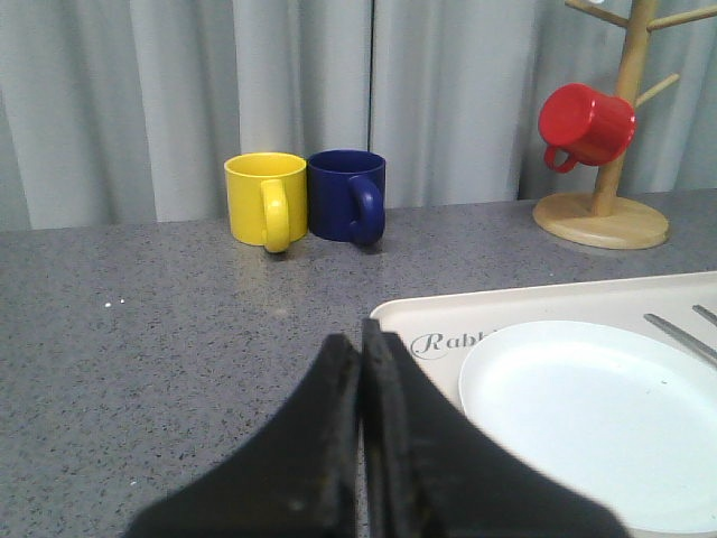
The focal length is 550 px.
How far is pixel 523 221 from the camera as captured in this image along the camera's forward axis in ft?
2.190

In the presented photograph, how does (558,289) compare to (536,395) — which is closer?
(536,395)

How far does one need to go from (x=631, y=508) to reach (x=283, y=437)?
299 millimetres

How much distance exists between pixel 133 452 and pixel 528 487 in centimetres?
33.0

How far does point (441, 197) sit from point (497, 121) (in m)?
0.118

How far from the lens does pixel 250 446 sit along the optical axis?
7.5cm

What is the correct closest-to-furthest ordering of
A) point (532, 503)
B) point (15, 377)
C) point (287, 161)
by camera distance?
point (532, 503) < point (15, 377) < point (287, 161)

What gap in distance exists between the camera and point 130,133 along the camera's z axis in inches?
25.24

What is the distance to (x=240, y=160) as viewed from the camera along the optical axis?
62.2cm

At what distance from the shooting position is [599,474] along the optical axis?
0.323 meters

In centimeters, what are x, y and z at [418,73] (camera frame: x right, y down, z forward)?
(6.9, -20.0, 64.7)

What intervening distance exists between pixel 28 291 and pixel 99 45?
0.279m

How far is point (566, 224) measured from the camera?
0.634 meters

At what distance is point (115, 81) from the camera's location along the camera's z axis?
2.039ft

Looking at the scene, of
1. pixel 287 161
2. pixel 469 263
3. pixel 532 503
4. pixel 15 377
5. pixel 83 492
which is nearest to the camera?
pixel 532 503

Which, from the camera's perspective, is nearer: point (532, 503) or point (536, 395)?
point (532, 503)

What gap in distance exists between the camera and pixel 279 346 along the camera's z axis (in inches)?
17.14

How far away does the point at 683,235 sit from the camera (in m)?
0.633

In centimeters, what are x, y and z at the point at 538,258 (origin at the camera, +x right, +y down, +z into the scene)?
(18.8, 1.5, 57.8)

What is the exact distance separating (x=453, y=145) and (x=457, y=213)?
8.6cm

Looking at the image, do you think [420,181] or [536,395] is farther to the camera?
[420,181]

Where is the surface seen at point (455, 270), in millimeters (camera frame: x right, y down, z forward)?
(97, 27, 555)

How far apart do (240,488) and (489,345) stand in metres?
0.364
